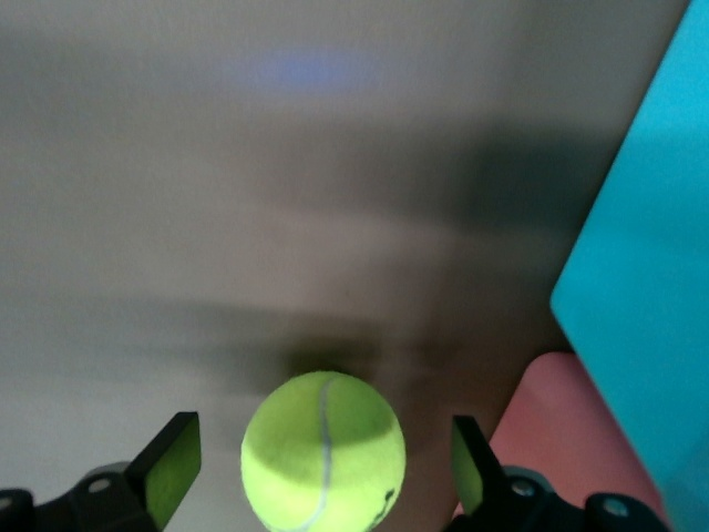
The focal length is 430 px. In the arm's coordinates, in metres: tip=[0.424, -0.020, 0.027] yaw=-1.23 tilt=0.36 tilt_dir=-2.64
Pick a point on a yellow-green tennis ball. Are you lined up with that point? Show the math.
Yellow-green tennis ball: at (324, 453)
Where the gripper would land: (329, 423)
Offset right in the image ≈ -0.001 m
Offset up in the image ≈ 0.010 m, after correcting for the viewing angle (in raw pixels, the point is below the landing spot)
Image right, in the arm's axes = (cos(yaw), sin(yaw)) = (cos(-1.23), sin(-1.23)) = (0.334, -0.942)
Image up, in the arm's axes = (-sin(yaw), cos(yaw)) = (0.942, 0.334)
Move = offset right · image right + offset up · image up = -0.001 · (0.334, -0.942) + 0.010 · (0.942, 0.334) = (0.009, 0.004) m
Target = tip + move = (0.424, -0.020) + (0.009, 0.004) = (0.433, -0.016) m
Length of the move = √(0.009² + 0.004²) = 0.010 m
Lined up (within 0.02 m)? 0.010 < 0.02, so yes
